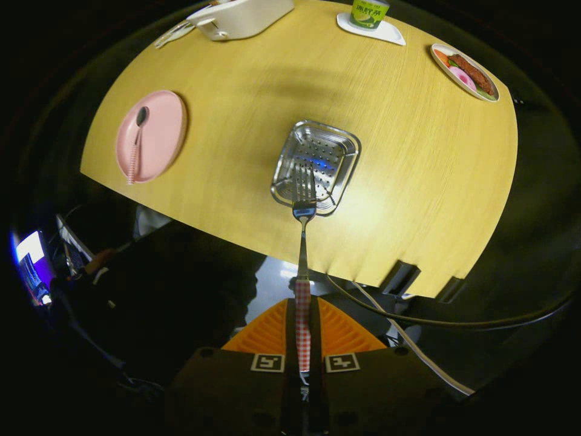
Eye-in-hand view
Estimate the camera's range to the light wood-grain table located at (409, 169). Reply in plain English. Roughly 0.263 meters.
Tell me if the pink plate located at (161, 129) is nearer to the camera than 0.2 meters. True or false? false
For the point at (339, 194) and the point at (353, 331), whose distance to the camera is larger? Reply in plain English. The point at (339, 194) sits farther back.
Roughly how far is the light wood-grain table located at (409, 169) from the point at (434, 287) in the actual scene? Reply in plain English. The distance is about 0.296 meters.
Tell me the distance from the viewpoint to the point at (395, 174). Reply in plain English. The point at (395, 174) sits about 0.269 meters away.
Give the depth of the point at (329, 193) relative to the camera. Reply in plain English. Roughly 0.282 meters.
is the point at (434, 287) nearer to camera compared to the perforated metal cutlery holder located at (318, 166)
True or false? false
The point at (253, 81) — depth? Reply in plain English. 0.252 meters.
